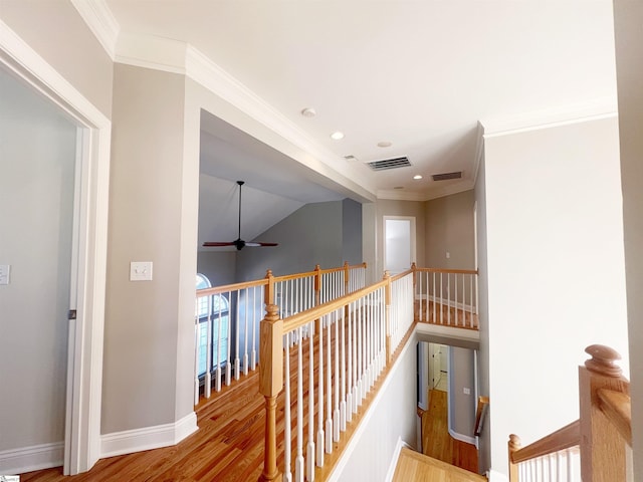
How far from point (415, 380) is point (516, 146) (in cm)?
396

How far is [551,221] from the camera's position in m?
2.50

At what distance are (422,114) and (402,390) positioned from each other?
11.0ft

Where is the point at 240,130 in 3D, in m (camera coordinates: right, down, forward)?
(-0.69, -0.95, 2.22)

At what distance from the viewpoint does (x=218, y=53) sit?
5.98 ft

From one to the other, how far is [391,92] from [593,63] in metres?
1.44

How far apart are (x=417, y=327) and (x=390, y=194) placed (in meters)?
2.81

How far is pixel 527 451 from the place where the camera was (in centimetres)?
138

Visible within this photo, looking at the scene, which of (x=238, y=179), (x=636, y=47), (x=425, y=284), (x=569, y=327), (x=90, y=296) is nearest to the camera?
(x=636, y=47)

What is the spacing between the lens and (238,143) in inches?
98.7

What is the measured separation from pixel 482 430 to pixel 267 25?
530cm

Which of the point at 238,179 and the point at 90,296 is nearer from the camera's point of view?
the point at 90,296

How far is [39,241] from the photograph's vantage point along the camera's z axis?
147 centimetres

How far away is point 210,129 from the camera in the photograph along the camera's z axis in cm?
228

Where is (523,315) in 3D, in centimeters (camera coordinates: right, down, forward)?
(201, 74, 257)

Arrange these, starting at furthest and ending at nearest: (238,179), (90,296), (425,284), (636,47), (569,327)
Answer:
(425,284), (238,179), (569,327), (90,296), (636,47)

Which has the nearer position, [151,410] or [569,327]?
[151,410]

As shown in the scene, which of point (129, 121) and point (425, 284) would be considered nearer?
point (129, 121)

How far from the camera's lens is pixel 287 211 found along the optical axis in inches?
271

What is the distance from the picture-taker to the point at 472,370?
5.36 m

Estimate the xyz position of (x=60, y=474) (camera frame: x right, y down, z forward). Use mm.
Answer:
(-1388, 1243, 1380)

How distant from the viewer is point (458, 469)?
285 centimetres

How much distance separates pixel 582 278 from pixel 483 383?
5.56 ft
